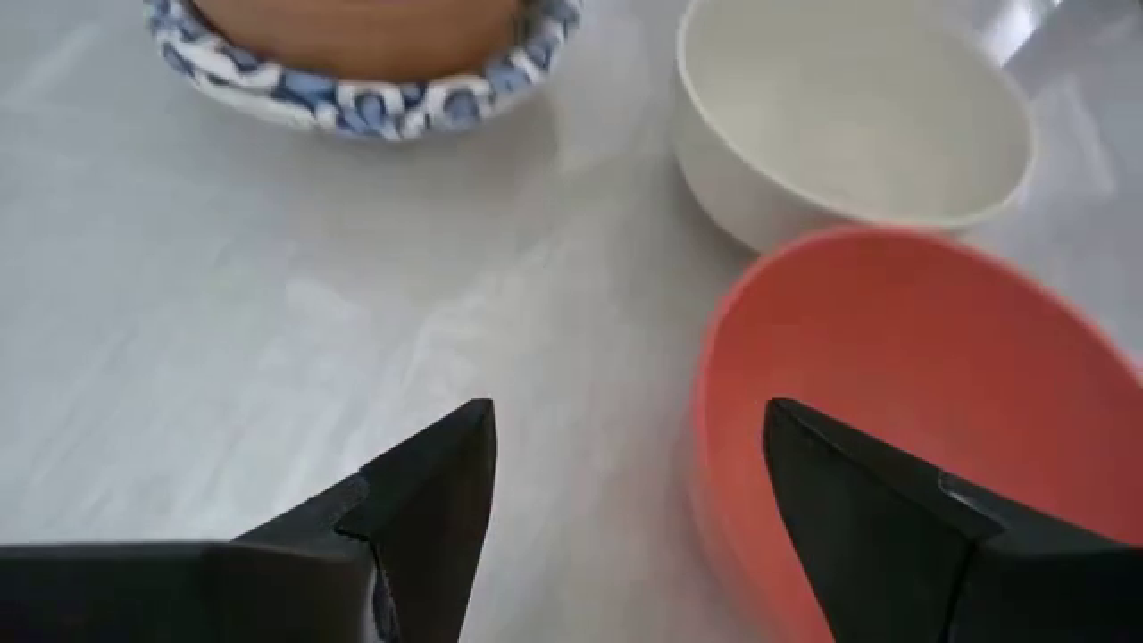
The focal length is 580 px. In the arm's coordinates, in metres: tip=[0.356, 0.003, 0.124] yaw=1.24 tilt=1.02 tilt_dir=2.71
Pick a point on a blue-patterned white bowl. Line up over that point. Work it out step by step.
Blue-patterned white bowl: pixel (299, 99)
Where the gripper would land: (549, 581)
Error right in the picture ≈ -0.112 m
Error up in the picture ≈ 0.155 m
Picture right, in the arm's axes = (cos(yaw), sin(yaw)) = (cos(1.24), sin(1.24)) = (0.325, 0.946)
Picture up, in the arm's axes = (-sin(yaw), cos(yaw)) = (-0.946, 0.325)
Move = error right * picture right + error up * picture up = -0.112 * (0.325, 0.946) + 0.155 * (-0.946, 0.325) = (-0.183, -0.056) m
Target = tip + move = (0.356, 0.003) + (-0.183, -0.056) = (0.173, -0.053) m
Distance to move = sqrt((-0.183)^2 + (-0.056)^2) = 0.191 m
Lined up before the move (within 0.02 m)? 0.191 >= 0.02, so no
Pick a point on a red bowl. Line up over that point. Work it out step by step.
Red bowl: pixel (879, 324)
Where the gripper would land: (549, 581)
Error right in the picture ≈ 0.120 m
Error up in the picture ≈ 0.087 m
Picture right, in the arm's axes = (cos(yaw), sin(yaw)) = (cos(1.24), sin(1.24)) = (0.325, 0.946)
Picture up, in the arm's axes = (-sin(yaw), cos(yaw)) = (-0.946, 0.325)
Move = error right * picture right + error up * picture up = 0.120 * (0.325, 0.946) + 0.087 * (-0.946, 0.325) = (-0.043, 0.142) m
Target = tip + move = (0.356, 0.003) + (-0.043, 0.142) = (0.313, 0.145) m
Distance to move = sqrt((-0.043)^2 + 0.142^2) = 0.148 m
Lined up before the move (within 0.02 m)? 0.148 >= 0.02, so no
